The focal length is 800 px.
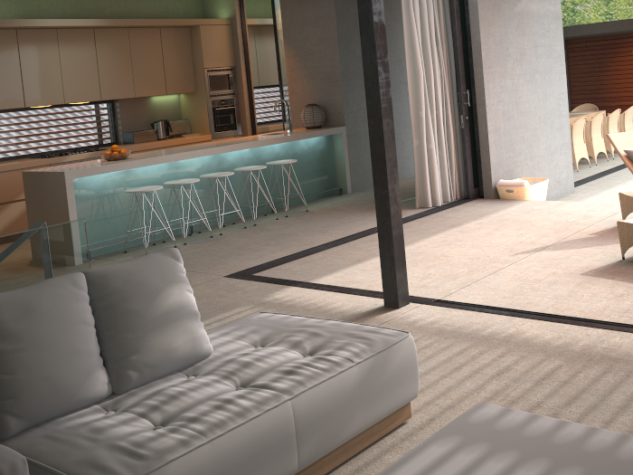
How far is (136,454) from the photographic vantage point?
2679 millimetres

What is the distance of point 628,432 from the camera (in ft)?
11.0

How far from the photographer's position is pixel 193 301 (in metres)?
3.53

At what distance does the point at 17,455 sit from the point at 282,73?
32.7 ft

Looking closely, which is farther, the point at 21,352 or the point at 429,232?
the point at 429,232

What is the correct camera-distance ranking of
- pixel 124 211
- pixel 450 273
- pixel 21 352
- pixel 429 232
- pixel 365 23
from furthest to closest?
pixel 124 211, pixel 429 232, pixel 450 273, pixel 365 23, pixel 21 352

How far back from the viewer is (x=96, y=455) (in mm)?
2697

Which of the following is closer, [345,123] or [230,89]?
[345,123]

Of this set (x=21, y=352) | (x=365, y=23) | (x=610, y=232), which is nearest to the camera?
(x=21, y=352)

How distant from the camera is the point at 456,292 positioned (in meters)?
5.64

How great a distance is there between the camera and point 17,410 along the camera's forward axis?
2944mm

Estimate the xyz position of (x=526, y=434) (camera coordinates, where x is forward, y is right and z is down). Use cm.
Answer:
(286, 73, 68)

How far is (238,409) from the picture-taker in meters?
2.95

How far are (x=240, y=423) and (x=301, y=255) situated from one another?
4.38 meters

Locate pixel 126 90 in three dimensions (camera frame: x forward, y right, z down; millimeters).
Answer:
(10658, -2553, -1958)

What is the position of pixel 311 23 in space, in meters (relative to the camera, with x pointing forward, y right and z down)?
(10.57, -0.07, -2.89)

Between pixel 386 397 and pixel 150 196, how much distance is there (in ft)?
17.1

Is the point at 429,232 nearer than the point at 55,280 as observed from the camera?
No

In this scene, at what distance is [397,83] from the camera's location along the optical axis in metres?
11.3

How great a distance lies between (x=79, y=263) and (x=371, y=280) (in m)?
2.76

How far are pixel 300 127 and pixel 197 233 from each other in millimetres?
2927

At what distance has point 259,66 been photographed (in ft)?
40.7

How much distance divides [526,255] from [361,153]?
467 centimetres
